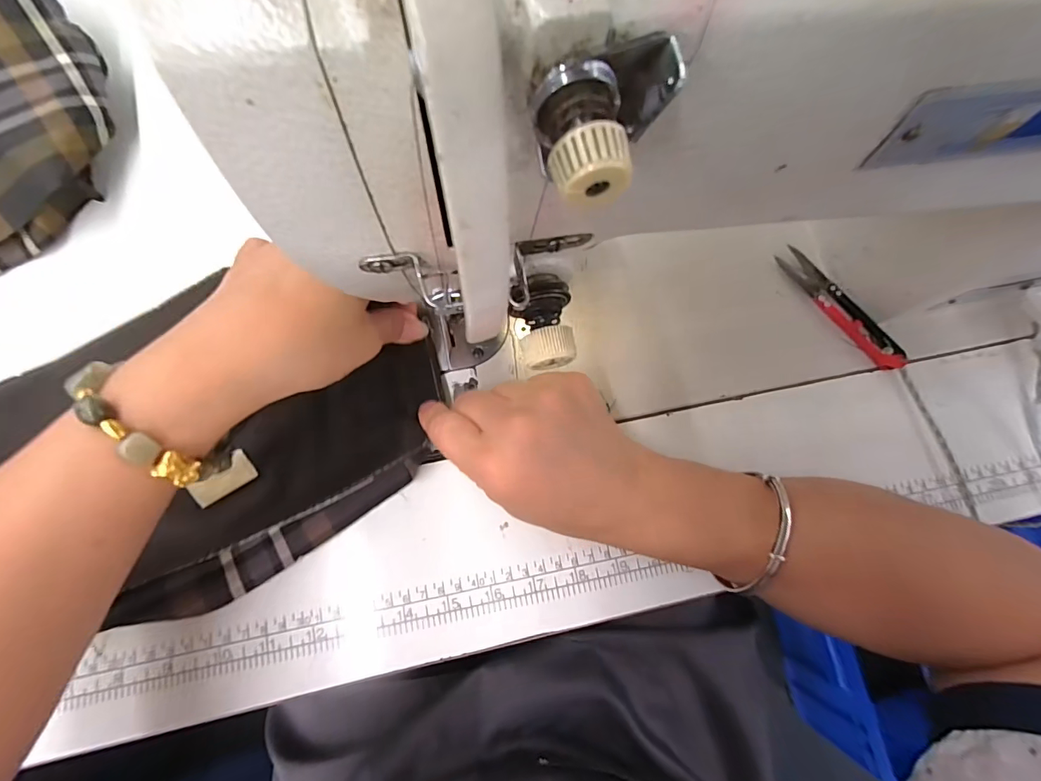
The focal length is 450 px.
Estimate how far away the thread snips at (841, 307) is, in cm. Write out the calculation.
Edges: (779, 256), (895, 368)
Actual size ≈ 11.1 cm
Size in pixels = √((895 − 779)² + (368 − 256)²) = 161 px
Distance from the camera = focal length × actual size / size in pixels = 450 × 11.1 / 161 = 31.0 cm
